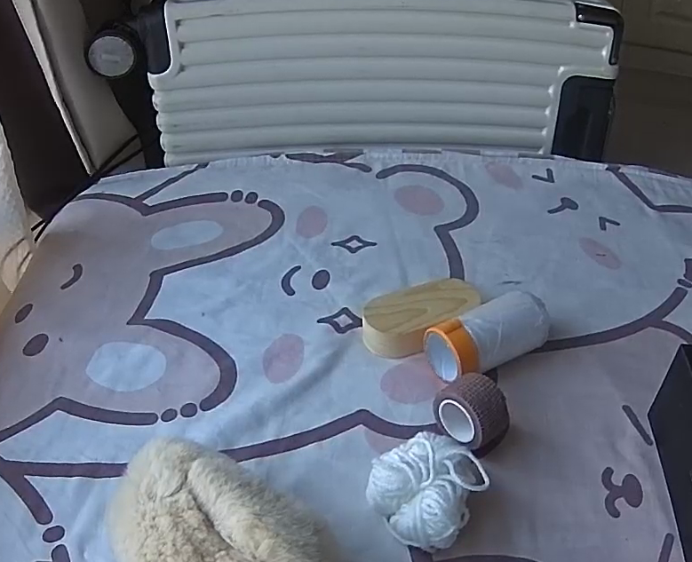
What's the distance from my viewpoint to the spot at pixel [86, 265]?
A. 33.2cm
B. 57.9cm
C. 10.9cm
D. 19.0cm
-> B. 57.9cm
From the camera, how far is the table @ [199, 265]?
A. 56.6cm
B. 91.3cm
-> A. 56.6cm
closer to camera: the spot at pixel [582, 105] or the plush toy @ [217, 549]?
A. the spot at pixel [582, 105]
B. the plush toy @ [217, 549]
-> B. the plush toy @ [217, 549]
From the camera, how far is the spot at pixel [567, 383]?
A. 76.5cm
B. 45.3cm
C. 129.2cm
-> B. 45.3cm
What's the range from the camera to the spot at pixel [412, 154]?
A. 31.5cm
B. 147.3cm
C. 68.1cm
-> C. 68.1cm
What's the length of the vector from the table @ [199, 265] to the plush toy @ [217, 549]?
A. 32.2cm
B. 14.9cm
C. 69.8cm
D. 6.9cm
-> A. 32.2cm
